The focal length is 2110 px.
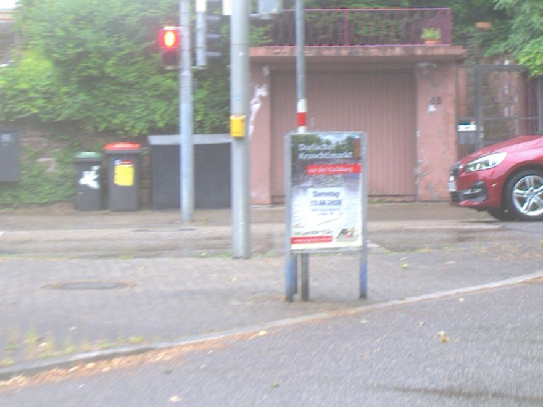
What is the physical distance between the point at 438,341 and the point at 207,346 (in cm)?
143

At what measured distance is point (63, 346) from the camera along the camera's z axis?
12.2 m

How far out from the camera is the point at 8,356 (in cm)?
1158

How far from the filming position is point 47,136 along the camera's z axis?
33.6 meters

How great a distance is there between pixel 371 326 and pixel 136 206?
107 inches

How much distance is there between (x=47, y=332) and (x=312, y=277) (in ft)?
12.7

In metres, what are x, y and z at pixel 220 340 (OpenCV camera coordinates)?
(-0.32, 0.85, 13.23)

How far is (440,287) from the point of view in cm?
1660

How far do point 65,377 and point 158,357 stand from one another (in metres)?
0.76

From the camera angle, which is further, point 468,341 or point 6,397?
point 468,341

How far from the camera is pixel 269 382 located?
1136 centimetres

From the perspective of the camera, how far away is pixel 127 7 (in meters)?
33.6

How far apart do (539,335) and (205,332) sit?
2.10 m

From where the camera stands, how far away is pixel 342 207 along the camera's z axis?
625 inches

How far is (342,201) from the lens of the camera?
15.9 m

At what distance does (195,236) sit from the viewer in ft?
38.4

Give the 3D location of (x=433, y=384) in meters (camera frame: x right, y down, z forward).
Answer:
(0.87, 0.96, 11.40)

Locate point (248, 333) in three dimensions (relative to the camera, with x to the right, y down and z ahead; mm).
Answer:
(-149, 828, 13616)

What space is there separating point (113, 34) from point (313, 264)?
17542 millimetres
